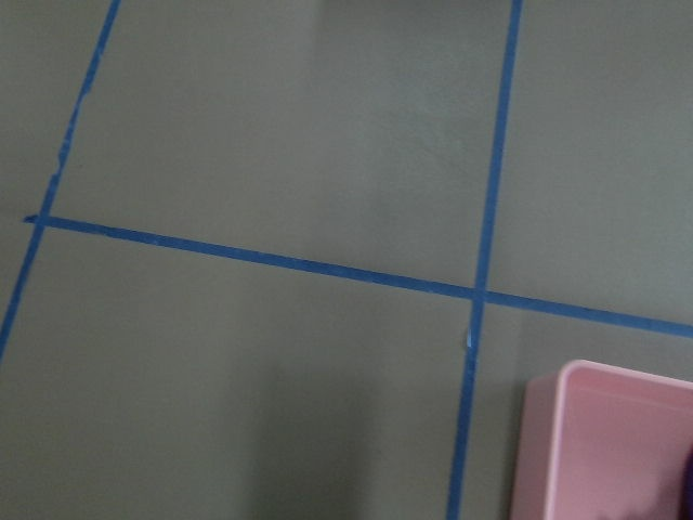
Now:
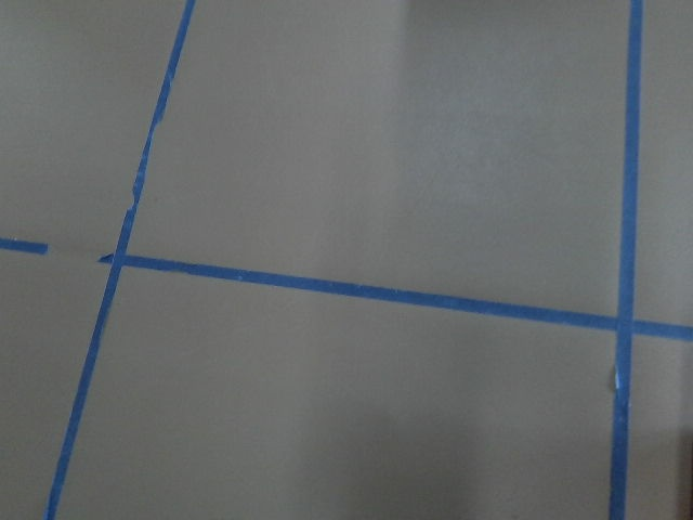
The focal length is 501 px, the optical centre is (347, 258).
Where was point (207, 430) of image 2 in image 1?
[118, 376]
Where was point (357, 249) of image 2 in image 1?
[262, 221]
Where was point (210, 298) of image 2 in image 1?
[127, 259]
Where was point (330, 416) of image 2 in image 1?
[229, 365]
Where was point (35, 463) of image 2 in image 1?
out of view
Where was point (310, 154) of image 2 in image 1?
[225, 134]
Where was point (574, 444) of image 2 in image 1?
[431, 392]
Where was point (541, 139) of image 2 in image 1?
[426, 134]
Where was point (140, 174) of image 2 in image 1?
[66, 142]
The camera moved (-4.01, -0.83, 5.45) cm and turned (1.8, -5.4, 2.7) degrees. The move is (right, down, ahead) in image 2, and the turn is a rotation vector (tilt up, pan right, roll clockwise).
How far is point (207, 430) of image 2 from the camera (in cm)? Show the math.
In image 1: (118, 376)
Lens distortion: small
Corrected for the turn = (118, 376) rotated by (-1.8, 5.4, -2.7) degrees = (177, 397)
Shift in y = 397 - 430 = -33 px
Pixels from centre = 397 - 258 = 139 px
Depth = (focal length · move down - pixels from centre · move ahead) / shift = (501 · (-0.83) - 139 · 5.45) / (-33) = (-415.83 - 757.55) / (-33) = -1173.38 / (-33) = 35.6 cm
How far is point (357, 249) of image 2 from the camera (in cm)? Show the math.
In image 1: (262, 221)
Lens distortion: small
Corrected for the turn = (262, 221) rotated by (-1.8, 5.4, -2.7) degrees = (309, 240)
Shift in x = 309 - 357 = -48 px
Pixels from centre = 309 - 347 = -38 px
Depth = (focal length · move right - pixels from centre · move ahead) / shift = (501 · (-4.01) - (-38) · 5.45) / (-48) = (-2009.01 - (-207.1)) / (-48) = -1801.91 / (-48) = 37.5 cm
